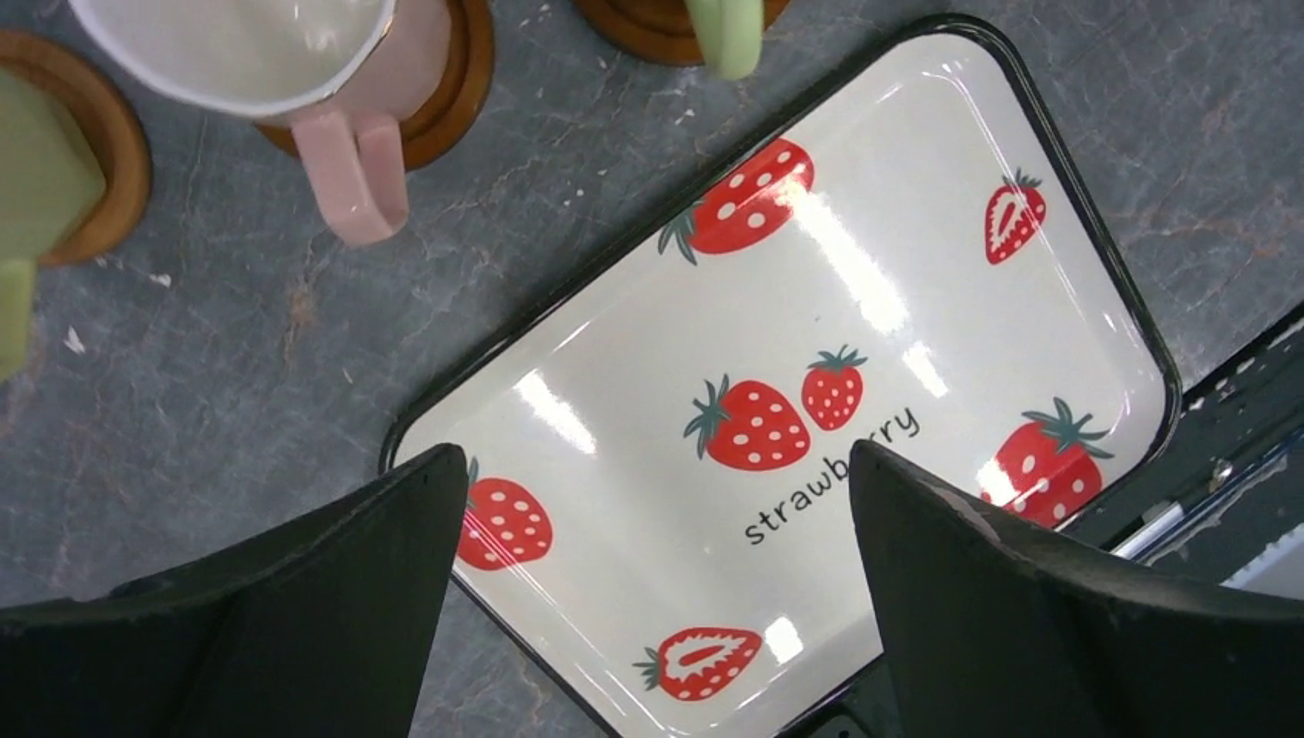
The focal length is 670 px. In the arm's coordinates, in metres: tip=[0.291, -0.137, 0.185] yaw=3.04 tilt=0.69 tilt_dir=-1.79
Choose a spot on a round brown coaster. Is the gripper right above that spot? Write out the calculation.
Round brown coaster: at (39, 60)
Spot straight below the gripper: (624, 340)
Gap right in the image ~ -0.224 m
Gap up in the image ~ 0.117 m
Image right, in the arm's axes = (cos(yaw), sin(yaw)) = (cos(3.04), sin(3.04)) = (-0.995, 0.101)
Image up, in the arm's axes = (-sin(yaw), cos(yaw)) = (-0.101, -0.995)
Move = gap right * image right + gap up * image up = -0.224 * (-0.995, 0.101) + 0.117 * (-0.101, -0.995) = (0.211, -0.139) m
Target = tip + move = (0.291, -0.137) + (0.211, -0.139) = (0.502, -0.276) m
Distance to move = sqrt(0.211**2 + (-0.139)**2) = 0.253 m
Lined up (within 0.02 m)? 0.253 >= 0.02, so no
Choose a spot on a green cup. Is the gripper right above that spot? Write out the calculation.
Green cup: at (726, 39)
Spot straight below the gripper: (624, 340)
Gap right in the image ~ 0.031 m
Gap up in the image ~ 0.109 m
Image right, in the arm's axes = (cos(yaw), sin(yaw)) = (cos(3.04), sin(3.04)) = (-0.995, 0.101)
Image up, in the arm's axes = (-sin(yaw), cos(yaw)) = (-0.101, -0.995)
Move = gap right * image right + gap up * image up = 0.031 * (-0.995, 0.101) + 0.109 * (-0.101, -0.995) = (-0.042, -0.105) m
Target = tip + move = (0.291, -0.137) + (-0.042, -0.105) = (0.249, -0.242) m
Distance to move = sqrt((-0.042)**2 + (-0.105)**2) = 0.113 m
Lined up (within 0.02 m)? 0.113 >= 0.02, so no
